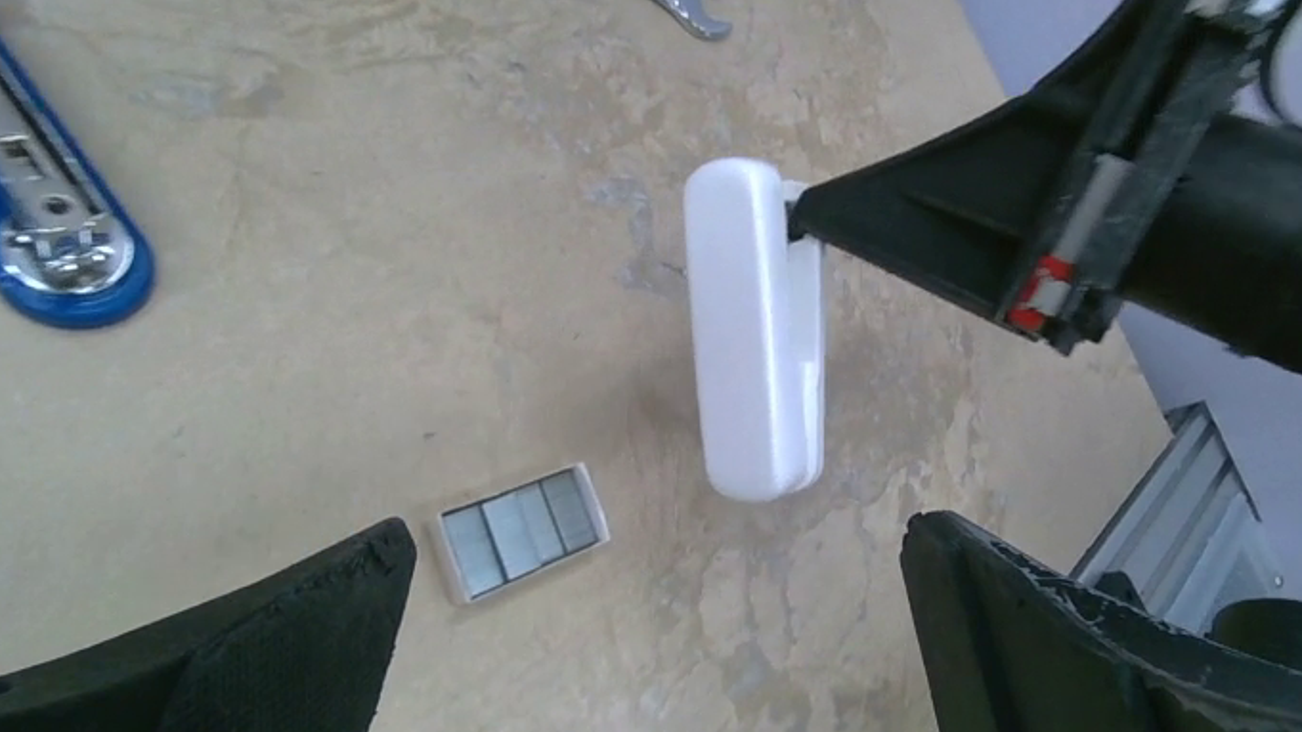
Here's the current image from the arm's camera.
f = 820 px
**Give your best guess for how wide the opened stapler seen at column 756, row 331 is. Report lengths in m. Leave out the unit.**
0.041

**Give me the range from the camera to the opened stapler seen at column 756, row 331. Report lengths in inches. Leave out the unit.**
9.3

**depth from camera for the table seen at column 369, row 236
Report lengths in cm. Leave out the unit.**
28.1

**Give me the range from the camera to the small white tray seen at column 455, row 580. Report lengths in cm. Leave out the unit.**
25.8

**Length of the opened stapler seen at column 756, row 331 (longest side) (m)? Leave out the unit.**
0.099

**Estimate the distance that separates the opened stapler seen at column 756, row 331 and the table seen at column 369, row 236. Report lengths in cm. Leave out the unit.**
14.2

